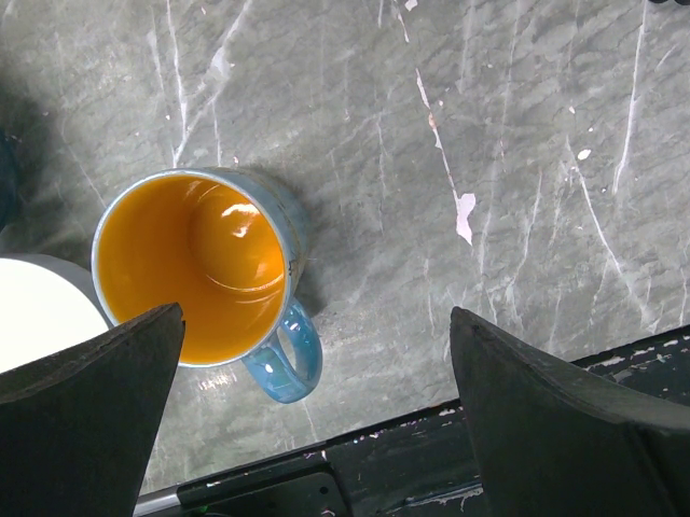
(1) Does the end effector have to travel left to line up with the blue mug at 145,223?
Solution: yes
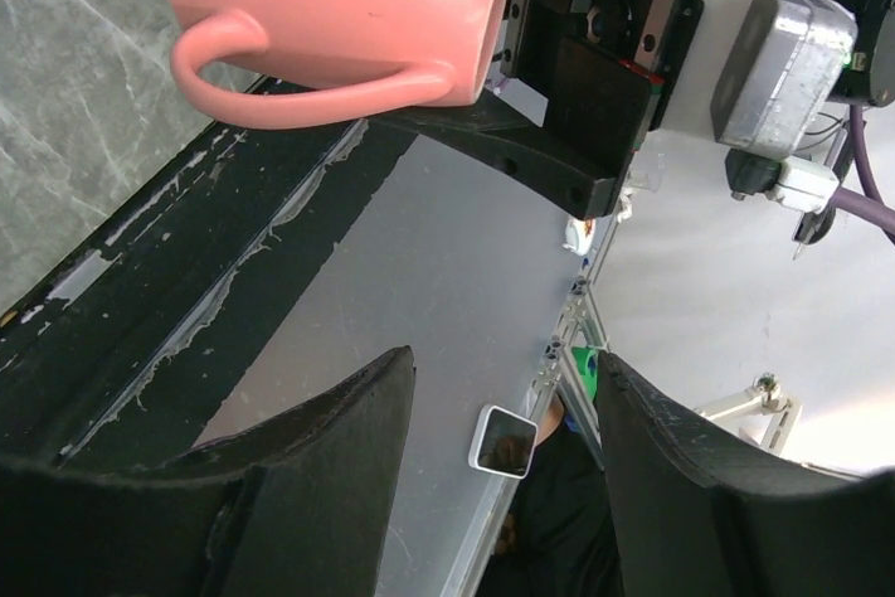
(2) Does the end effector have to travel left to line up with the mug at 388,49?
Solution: yes
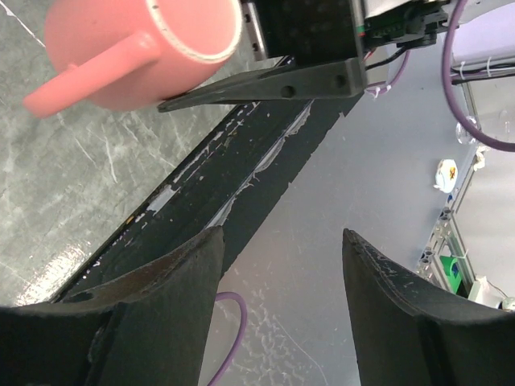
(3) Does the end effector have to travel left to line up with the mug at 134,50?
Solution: yes
